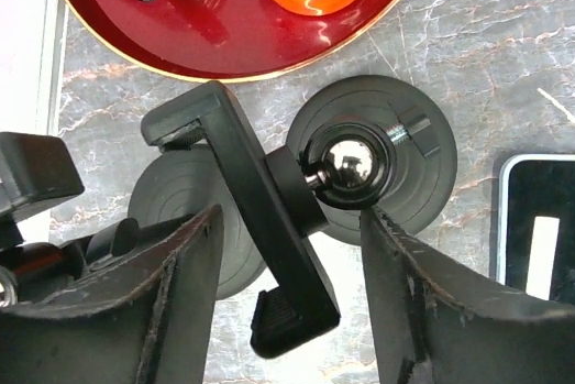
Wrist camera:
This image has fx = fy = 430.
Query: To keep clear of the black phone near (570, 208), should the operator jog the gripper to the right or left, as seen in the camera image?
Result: left
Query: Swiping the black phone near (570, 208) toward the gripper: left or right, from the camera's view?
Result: left
